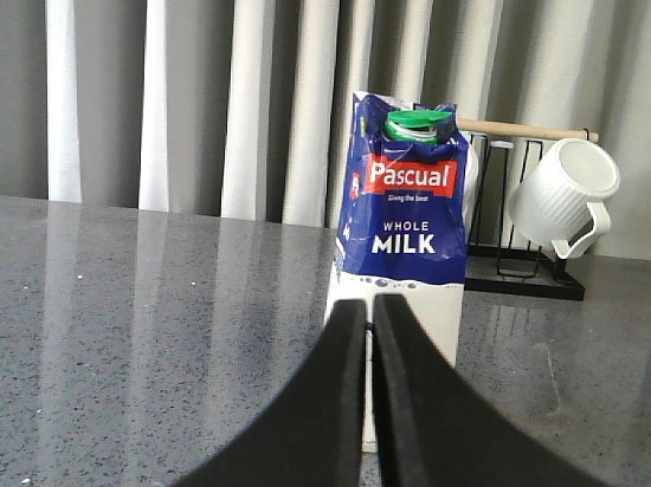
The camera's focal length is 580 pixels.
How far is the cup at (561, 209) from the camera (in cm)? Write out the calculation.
True size ≈ 11.8 cm
Edge pixels: (534, 241), (609, 155)
Apparent size = √((609 - 534)² + (241 - 155)²) = 114 px
Distance from the camera = focal length · true size / apparent size = 580 · 11.8 / 114 = 60.0 cm
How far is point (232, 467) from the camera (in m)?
0.06
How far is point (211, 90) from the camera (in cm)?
76.2
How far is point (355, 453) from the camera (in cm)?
7.0
